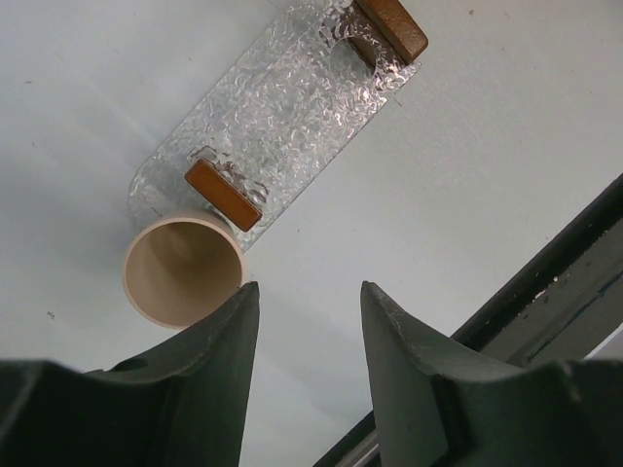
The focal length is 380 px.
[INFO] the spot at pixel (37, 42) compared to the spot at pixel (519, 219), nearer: the spot at pixel (37, 42)
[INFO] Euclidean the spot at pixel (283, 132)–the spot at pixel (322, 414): 0.309m
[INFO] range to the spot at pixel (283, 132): 0.340m
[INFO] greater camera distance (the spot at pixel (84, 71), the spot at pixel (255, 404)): the spot at pixel (255, 404)
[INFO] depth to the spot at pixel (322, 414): 0.427m
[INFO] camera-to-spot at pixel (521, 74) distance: 0.368m
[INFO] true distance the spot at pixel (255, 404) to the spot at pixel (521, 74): 0.433m
